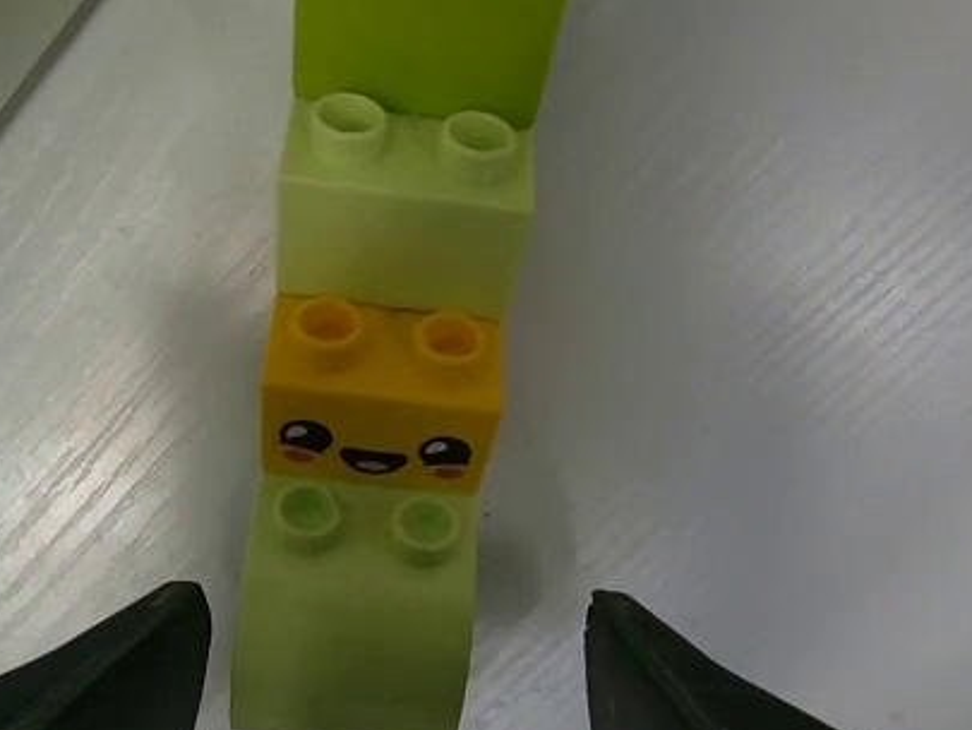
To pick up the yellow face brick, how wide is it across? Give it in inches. 1.2
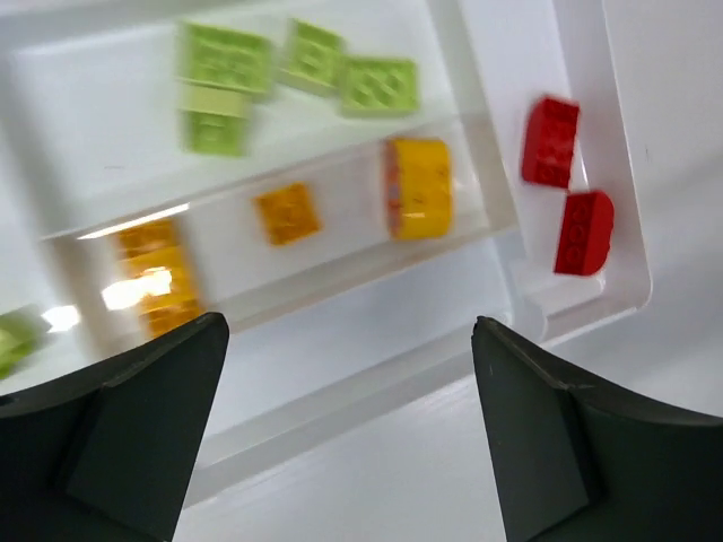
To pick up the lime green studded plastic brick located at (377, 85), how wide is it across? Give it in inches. 1.3
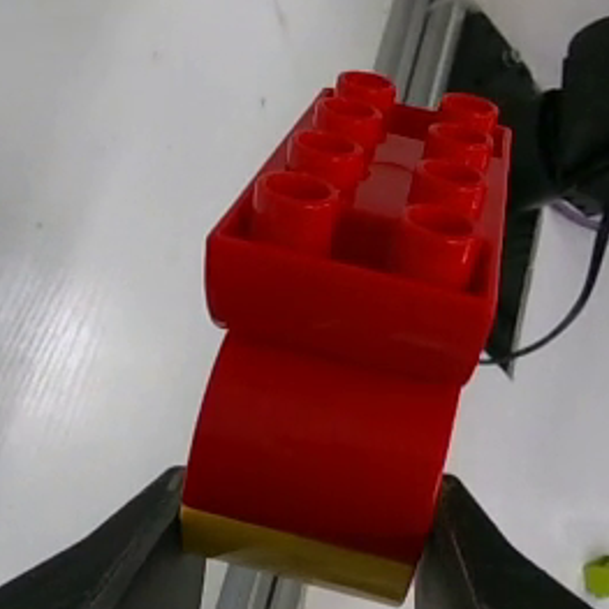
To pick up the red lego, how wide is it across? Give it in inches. 1.3
